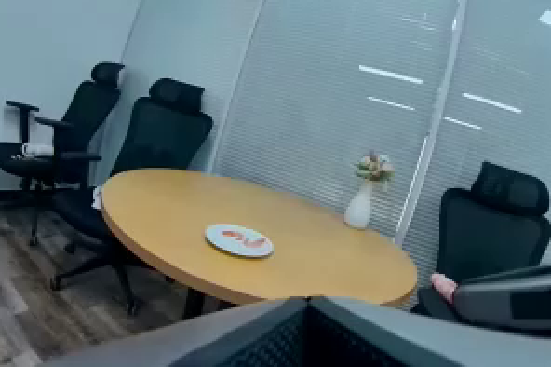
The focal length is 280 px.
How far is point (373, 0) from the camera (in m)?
1.298
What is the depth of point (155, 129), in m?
1.483
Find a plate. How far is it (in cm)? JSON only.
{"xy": [239, 241], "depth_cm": 59.0}
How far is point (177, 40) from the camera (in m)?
1.677
